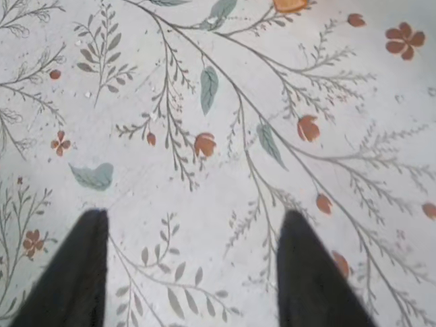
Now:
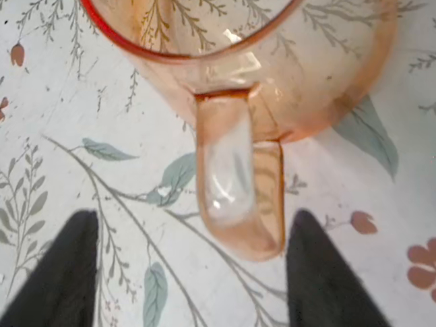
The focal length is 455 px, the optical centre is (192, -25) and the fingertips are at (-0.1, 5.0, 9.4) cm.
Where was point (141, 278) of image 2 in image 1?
[198, 77]
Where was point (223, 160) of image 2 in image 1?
out of view
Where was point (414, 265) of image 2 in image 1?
[390, 41]
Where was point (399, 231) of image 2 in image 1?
[380, 21]
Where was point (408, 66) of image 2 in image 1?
out of view
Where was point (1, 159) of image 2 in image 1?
[81, 16]
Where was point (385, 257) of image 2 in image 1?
[371, 39]
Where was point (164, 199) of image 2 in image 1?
[213, 25]
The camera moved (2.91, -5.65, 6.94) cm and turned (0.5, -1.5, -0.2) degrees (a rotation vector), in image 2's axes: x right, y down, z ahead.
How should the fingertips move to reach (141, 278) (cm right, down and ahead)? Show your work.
In image 1: (198, 77)
Lens distortion: small
Corrected for the turn = (198, 77) rotated by (-0.5, 1.5, 0.2) degrees = (210, 81)
Disparity in y = 81 − 278 = -197 px
Pixels from centre = 81 − (-25) = 106 px
Depth = (focal length × move down − pixels from centre × move ahead) / disparity = (455 × (-5.65) − 106 × 6.94) / (-197) = (-2570.75 − 735.64) / (-197) = -3306.39 / (-197) = 16.8 cm
Right of the camera ≈ -1.9 cm
Down from the camera ≈ 10.5 cm
From the fingertips = (right, down, depth) − fingertips = (-1.9, 10.5, 16.8) − (-0.1, 5.0, 9.4) = (-1.8, 5.5, 7.4) cm
Between the fingers? no
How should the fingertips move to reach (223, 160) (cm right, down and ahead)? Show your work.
In image 1: out of view, so can't triangulate
Depth ≈ 11.0 cm
Right of the camera ≈ 0.7 cm
Down from the camera ≈ 4.2 cm
From the fingertips = (right, down, depth) − fingertips = (0.7, 4.2, 11.0) − (-0.1, 5.0, 9.4) = (0.8, -0.8, 1.6) cm
Between the fingers? no
